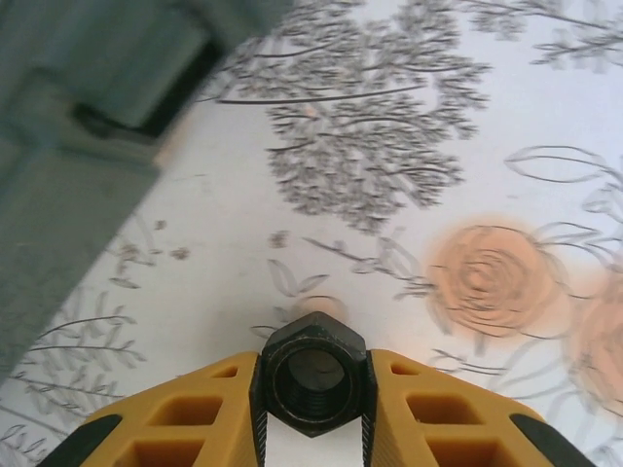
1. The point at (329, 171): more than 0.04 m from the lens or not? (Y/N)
Y
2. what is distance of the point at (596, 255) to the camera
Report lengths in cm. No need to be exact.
9 cm
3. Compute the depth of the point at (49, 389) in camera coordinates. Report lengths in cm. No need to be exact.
11 cm
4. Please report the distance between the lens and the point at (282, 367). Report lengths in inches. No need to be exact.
3 in
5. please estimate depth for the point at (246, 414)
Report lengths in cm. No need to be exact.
7 cm
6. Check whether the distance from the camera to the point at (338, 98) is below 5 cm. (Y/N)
N
